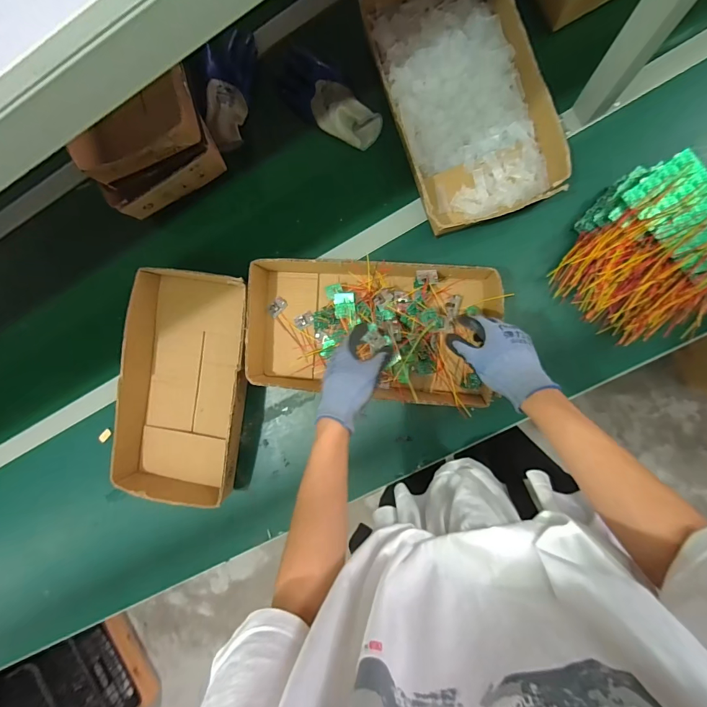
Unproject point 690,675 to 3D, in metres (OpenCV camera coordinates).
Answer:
(0.198, 0.189, 0.226)

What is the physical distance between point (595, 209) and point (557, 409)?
15.13 inches

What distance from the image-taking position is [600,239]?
0.588 m

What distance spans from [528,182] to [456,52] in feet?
0.817

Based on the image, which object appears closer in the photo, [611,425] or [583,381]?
[583,381]

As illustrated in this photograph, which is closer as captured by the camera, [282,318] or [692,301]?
[692,301]

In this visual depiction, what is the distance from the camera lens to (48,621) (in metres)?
0.835

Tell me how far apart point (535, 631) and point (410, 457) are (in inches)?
15.87

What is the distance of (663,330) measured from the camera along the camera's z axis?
58.4 centimetres

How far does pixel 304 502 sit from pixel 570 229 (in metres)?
0.604

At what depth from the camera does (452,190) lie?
661mm

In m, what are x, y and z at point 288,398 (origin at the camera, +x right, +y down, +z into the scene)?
(-0.126, 0.087, 0.742)

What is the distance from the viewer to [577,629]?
1.003ft

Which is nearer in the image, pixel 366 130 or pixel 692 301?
pixel 692 301

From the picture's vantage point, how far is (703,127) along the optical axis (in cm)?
63.8

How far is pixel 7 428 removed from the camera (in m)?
1.104

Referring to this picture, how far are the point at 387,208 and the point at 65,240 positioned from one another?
0.984 meters

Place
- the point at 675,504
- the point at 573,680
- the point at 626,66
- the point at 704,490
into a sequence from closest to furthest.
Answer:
the point at 573,680
the point at 675,504
the point at 626,66
the point at 704,490

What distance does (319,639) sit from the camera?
30.8 centimetres

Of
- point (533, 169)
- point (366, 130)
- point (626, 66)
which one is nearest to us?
point (626, 66)

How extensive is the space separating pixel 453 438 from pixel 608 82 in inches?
23.38

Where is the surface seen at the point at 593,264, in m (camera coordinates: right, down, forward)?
(0.374, -0.139, 0.599)

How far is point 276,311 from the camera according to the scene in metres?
0.728
